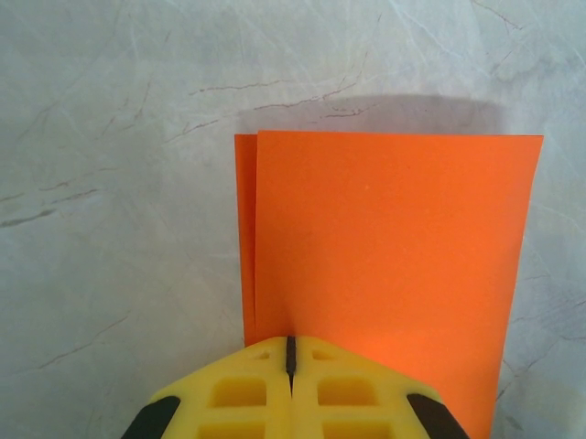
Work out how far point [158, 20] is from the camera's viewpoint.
68 mm.
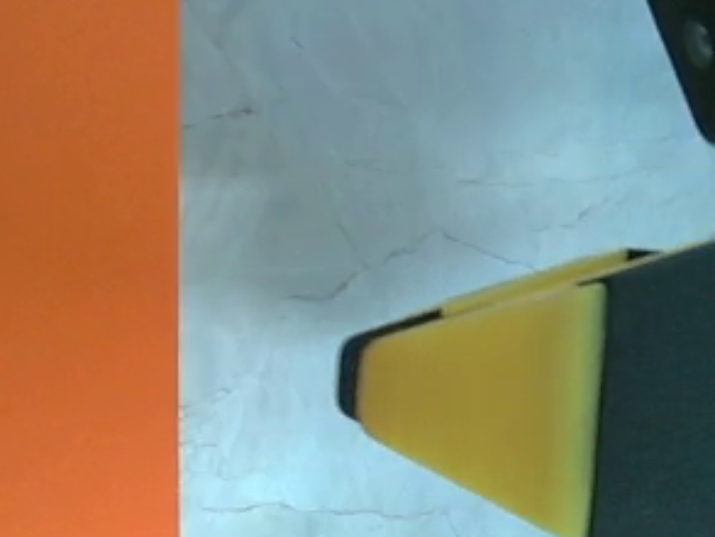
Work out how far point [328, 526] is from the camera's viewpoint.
247 mm.
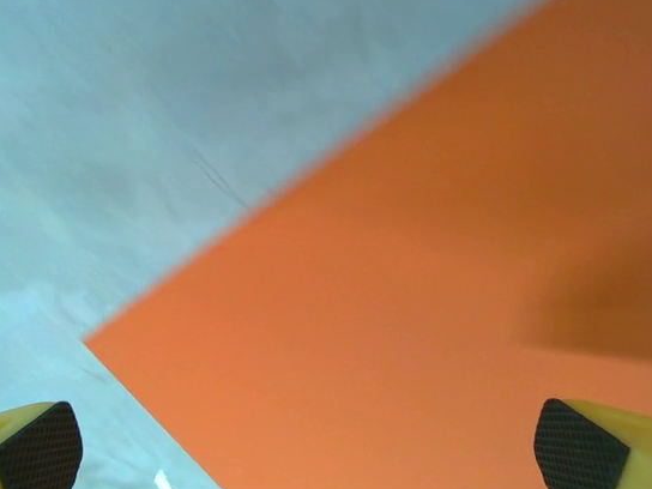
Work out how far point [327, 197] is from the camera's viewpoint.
106 mm.
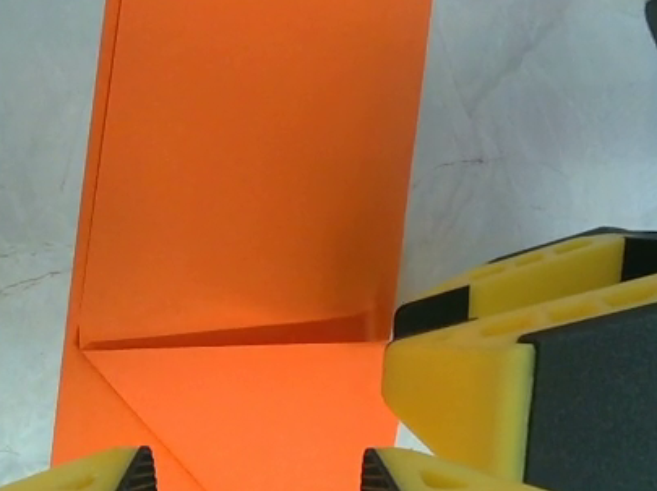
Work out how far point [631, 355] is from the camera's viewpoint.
117 mm.
